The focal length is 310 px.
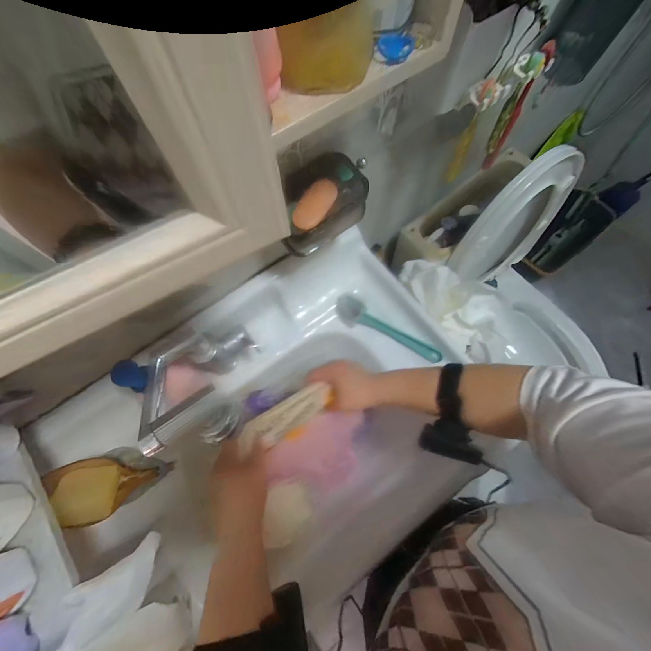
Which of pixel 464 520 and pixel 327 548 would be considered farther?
pixel 327 548

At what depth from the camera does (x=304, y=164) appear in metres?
0.42

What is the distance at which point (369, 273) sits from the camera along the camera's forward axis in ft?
2.01

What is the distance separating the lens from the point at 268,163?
163 millimetres

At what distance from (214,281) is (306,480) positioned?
16.29 inches

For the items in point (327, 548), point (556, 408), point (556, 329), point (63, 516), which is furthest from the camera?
point (556, 329)

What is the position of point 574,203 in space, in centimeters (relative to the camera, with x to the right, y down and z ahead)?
(110.3, -54.2, 139.3)

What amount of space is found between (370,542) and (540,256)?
5.249 ft

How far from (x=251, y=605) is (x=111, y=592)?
0.13 m

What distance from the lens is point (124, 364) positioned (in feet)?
1.29

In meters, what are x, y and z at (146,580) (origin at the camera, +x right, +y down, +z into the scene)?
(-0.182, 0.258, 0.318)

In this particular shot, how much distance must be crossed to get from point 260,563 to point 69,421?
38.6 centimetres

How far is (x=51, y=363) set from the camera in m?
0.47

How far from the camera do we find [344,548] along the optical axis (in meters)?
0.57

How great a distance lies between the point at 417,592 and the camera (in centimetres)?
25.9

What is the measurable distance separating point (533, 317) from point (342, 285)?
801 millimetres

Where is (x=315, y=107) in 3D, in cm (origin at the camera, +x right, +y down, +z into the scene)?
(-0.8, -16.0, 23.1)

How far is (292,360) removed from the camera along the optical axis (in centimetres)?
61.5

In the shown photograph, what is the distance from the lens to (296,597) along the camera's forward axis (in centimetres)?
34.6

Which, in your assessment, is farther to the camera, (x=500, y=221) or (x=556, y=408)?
(x=500, y=221)

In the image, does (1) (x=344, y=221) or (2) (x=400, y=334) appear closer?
(1) (x=344, y=221)

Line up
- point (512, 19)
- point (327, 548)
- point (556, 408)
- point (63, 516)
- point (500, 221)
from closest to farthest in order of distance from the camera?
point (556, 408)
point (512, 19)
point (63, 516)
point (327, 548)
point (500, 221)

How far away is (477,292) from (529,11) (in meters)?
0.41
